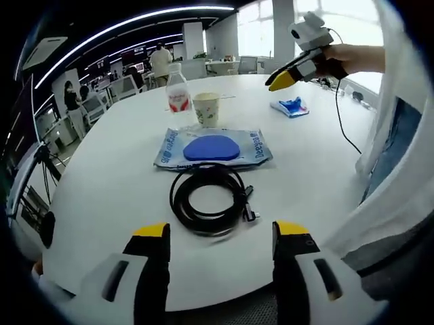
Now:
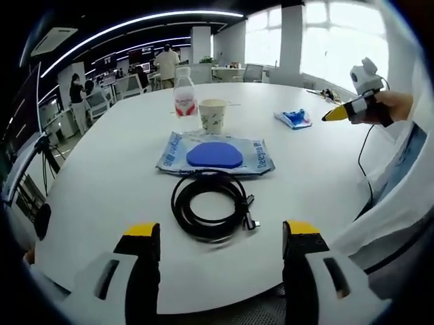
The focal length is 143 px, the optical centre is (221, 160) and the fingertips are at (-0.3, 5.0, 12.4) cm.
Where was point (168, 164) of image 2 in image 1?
[166, 160]
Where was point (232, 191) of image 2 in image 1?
[230, 183]
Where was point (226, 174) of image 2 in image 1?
[224, 166]
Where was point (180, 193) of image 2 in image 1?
[178, 189]
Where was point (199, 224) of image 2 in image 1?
[198, 218]
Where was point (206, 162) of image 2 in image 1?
[203, 155]
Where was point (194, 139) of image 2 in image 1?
[190, 134]
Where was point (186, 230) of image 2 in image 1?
[186, 225]
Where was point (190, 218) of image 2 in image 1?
[190, 213]
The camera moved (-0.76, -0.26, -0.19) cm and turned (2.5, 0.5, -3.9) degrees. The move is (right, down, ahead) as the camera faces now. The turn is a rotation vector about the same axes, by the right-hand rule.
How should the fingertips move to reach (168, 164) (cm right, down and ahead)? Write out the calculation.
Same point in image 1: (166, 160)
Lens distortion: small
Corrected for the turn = (166, 160) rotated by (-2.5, -0.5, 3.9) degrees = (164, 162)
Shift in x = 164 - 168 = -4 px, too small to triangulate
Depth ~ 26.5 cm
Right of the camera ~ -10.3 cm
Down from the camera ~ 0.7 cm
Offset = (right, down, depth) - fingertips = (-10.3, 0.7, 26.5) - (-0.3, 5.0, 12.4) = (-10.0, -4.3, 14.1) cm
Between the fingers? no
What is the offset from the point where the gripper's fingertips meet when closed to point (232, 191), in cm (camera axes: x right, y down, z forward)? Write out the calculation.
Same point in image 1: (230, 183)
Lens distortion: small
Corrected for the turn = (230, 183) rotated by (-2.5, -0.5, 3.9) degrees = (227, 190)
Shift in x = 227 - 232 = -5 px, too small to triangulate
Depth ~ 21.7 cm
Right of the camera = (x - centre x) * depth / focal length = (232 - 221) * 21.7 / 143 = 1.7 cm
Down from the camera = (y - centre y) * depth / focal length = (191 - 160) * 21.7 / 143 = 4.7 cm
Offset = (right, down, depth) - fingertips = (1.7, 4.7, 21.7) - (-0.3, 5.0, 12.4) = (2.0, -0.3, 9.3) cm
Between the fingers? no
